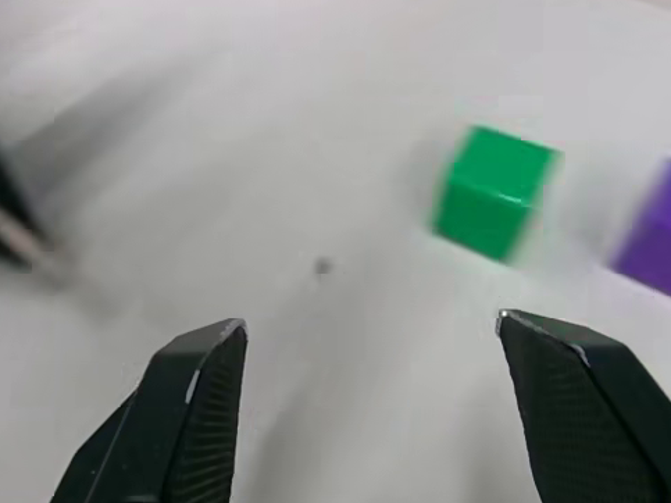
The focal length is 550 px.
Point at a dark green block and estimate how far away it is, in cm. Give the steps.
Pixel: (493, 192)
Edge pixels: (466, 246), (515, 137)
Span in pixels = sqrt((515 - 466)^2 + (246 - 137)^2) = 120 px
True span ≈ 3.7 cm
Depth = focal length * true span / span in pixels = 550 * 3.7 / 120 = 17.0 cm
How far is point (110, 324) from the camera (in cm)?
16.3
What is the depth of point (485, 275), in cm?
17.5
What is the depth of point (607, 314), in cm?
16.7
